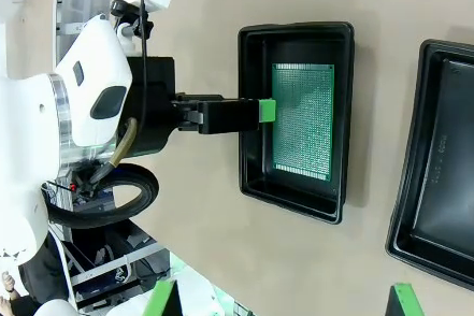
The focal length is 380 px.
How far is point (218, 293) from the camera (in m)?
0.829
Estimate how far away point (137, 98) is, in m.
0.289
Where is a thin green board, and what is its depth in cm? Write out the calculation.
Pixel: (301, 85)
Edges: (303, 63), (303, 174)
Size in the image = 174 - 63 = 111 px
Real size ≈ 11.9 cm
Depth = focal length × real size / size in the image = 380 × 11.9 / 111 = 40.7 cm
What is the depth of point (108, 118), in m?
0.258
